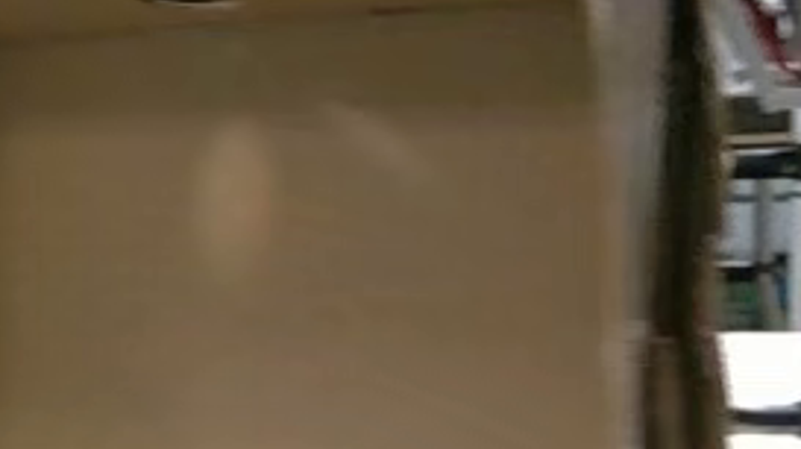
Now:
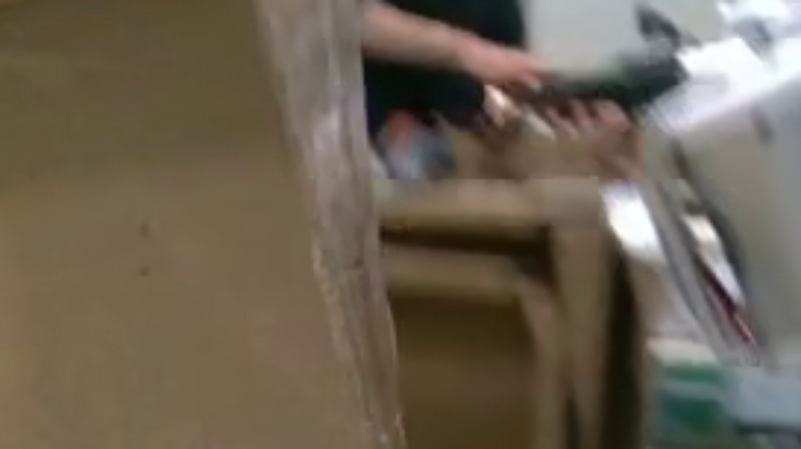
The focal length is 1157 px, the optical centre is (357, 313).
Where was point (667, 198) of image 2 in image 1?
out of view
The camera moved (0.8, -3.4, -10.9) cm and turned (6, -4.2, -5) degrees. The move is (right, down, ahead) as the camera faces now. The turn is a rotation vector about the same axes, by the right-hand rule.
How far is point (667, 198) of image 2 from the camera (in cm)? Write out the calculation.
Match in image 1: out of view, so can't triangulate
Depth ≈ 45.9 cm
